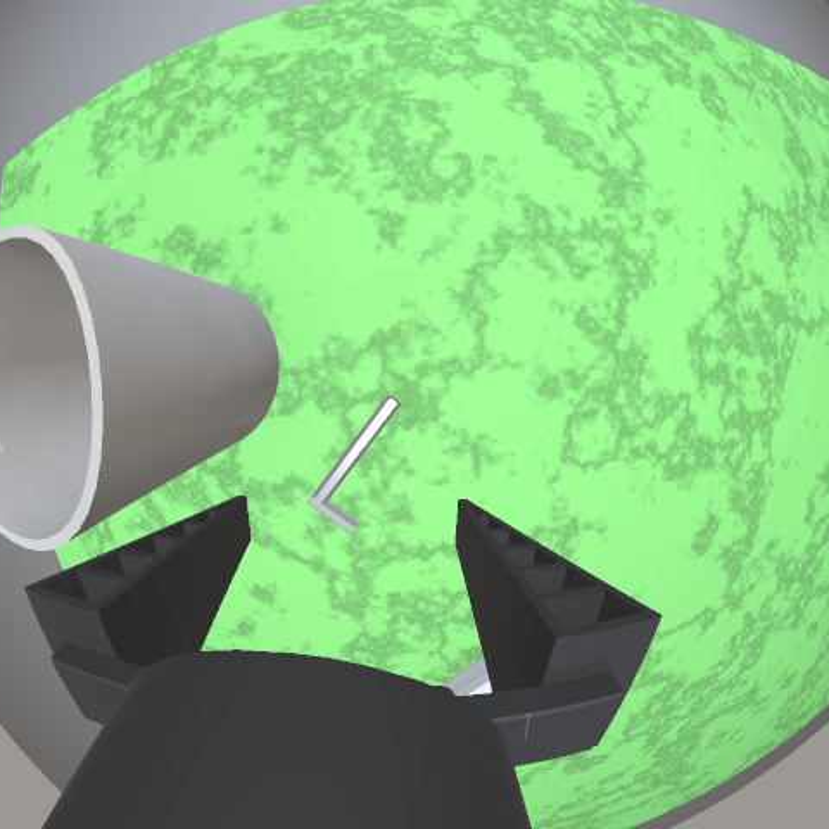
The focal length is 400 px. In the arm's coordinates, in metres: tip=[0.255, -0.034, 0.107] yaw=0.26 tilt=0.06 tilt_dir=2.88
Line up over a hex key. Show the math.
Hex key: pixel (349, 463)
Spot straight below the gripper: (366, 473)
Error right in the image: about -0.007 m
Error up in the image: about 0.006 m
Image right, in the arm's axes = (cos(yaw), sin(yaw)) = (cos(0.26), sin(0.26)) = (0.966, 0.257)
Image up, in the arm's axes = (-sin(yaw), cos(yaw)) = (-0.257, 0.966)
Move = error right * image right + error up * image up = -0.007 * (0.966, 0.257) + 0.006 * (-0.257, 0.966) = (-0.008, 0.004) m
New position = tip + move = (0.255, -0.034) + (-0.008, 0.004) = (0.247, -0.030) m
Distance to move = sqrt((-0.008)^2 + 0.004^2) = 0.009 m
Lined up already (within 0.02 m)? 0.009 < 0.02, so yes
